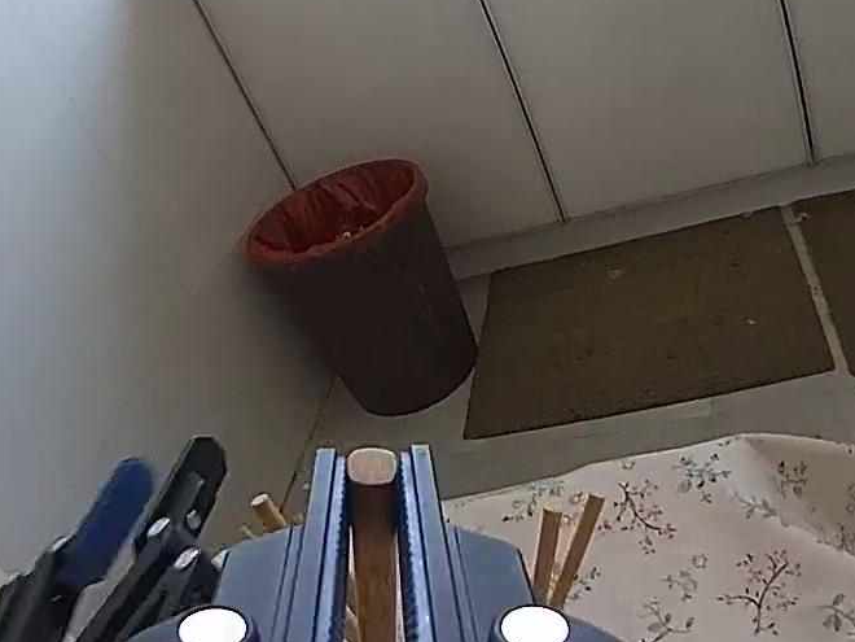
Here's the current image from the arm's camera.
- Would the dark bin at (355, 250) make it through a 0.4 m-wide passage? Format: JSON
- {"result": true}
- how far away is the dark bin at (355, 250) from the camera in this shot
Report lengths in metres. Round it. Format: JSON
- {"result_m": 0.98}
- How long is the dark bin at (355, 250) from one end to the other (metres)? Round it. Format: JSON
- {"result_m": 0.36}
